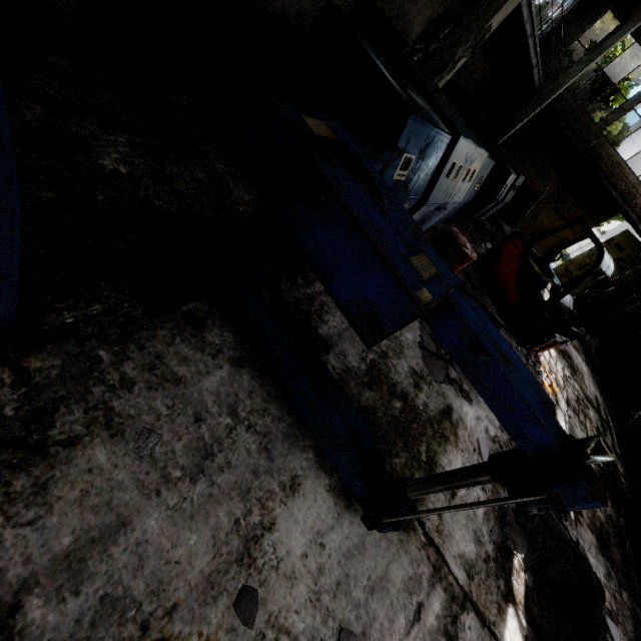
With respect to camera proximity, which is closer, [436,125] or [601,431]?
[436,125]

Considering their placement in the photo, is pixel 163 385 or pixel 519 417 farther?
pixel 163 385

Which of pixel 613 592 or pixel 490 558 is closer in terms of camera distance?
pixel 490 558

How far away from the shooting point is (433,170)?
13.6 ft

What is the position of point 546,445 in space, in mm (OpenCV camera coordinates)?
(1116, 616, 1584)

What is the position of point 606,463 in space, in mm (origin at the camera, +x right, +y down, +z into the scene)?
(6737, 3362, 7551)

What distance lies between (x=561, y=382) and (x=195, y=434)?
381 inches

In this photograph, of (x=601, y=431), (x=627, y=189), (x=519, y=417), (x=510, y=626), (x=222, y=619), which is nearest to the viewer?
(x=519, y=417)

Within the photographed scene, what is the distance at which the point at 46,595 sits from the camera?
55.1 inches

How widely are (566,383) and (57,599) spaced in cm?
1080

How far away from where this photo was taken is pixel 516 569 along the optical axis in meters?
3.53

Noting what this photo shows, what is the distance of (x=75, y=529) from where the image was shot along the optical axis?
155 centimetres

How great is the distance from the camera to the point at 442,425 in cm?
397

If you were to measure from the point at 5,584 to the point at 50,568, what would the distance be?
0.48 ft

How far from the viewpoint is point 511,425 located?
1652 mm

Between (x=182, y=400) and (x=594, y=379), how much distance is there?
14405 millimetres

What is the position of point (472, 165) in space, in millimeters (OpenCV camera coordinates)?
(2441, -2490, 5156)

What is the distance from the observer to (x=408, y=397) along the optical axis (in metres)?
3.80

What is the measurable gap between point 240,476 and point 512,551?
11.4 ft

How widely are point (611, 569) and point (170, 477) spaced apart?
6935 millimetres

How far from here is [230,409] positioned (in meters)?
2.34

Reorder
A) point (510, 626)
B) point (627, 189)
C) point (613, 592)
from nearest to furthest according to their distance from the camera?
1. point (510, 626)
2. point (613, 592)
3. point (627, 189)

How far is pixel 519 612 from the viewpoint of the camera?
3.23m
